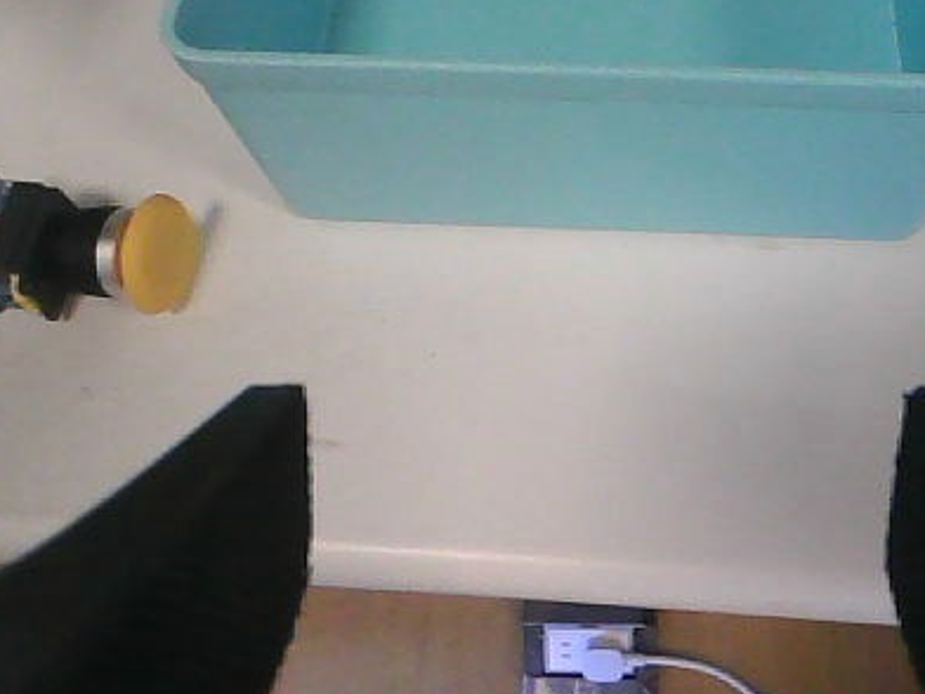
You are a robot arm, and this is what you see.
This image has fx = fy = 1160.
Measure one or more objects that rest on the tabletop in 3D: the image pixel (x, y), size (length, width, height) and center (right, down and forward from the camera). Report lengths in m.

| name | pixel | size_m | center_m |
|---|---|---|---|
| black plastic part | [69, 253] | [0.025, 0.019, 0.031] | [-0.118, -0.030, 0.392] |
| yellow push button switch | [159, 253] | [0.034, 0.015, 0.034] | [-0.095, -0.029, 0.387] |

